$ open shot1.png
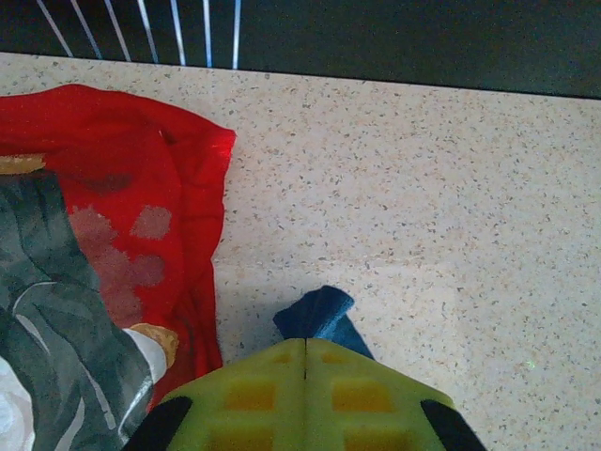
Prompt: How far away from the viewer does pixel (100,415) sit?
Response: 169mm.

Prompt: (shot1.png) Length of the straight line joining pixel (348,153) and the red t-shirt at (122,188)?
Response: 159mm.

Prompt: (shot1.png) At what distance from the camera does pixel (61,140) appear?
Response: 227mm.

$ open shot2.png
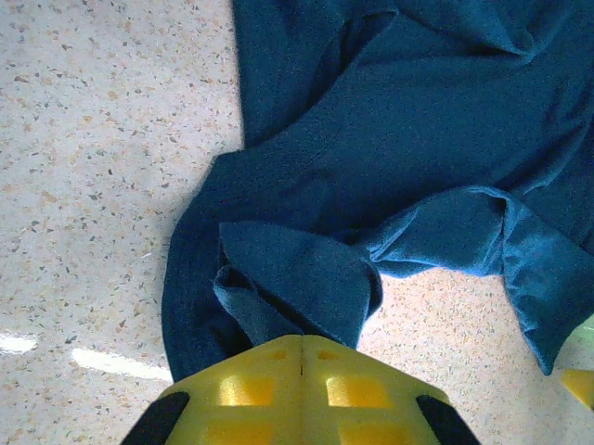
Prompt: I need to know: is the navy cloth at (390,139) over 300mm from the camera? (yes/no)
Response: No.

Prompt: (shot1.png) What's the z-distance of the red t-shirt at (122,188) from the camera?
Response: 180mm.

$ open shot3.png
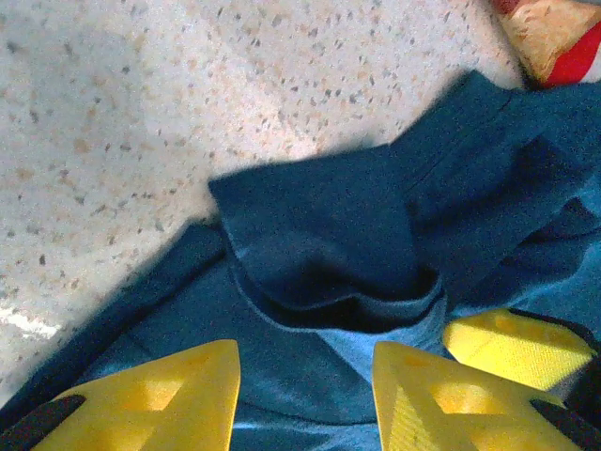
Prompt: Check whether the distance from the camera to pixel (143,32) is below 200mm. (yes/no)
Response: Yes.

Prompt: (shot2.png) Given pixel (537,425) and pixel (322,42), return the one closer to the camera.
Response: Pixel (322,42).

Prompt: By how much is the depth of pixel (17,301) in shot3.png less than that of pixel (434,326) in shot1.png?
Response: 139mm.

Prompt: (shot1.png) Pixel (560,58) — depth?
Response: 277mm.

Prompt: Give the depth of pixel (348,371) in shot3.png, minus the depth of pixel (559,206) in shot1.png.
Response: -116mm.

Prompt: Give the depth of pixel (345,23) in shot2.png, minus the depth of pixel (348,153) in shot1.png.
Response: -52mm.

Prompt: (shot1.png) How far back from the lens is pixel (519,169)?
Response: 301mm.

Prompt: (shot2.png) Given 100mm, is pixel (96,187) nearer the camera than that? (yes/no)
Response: No.

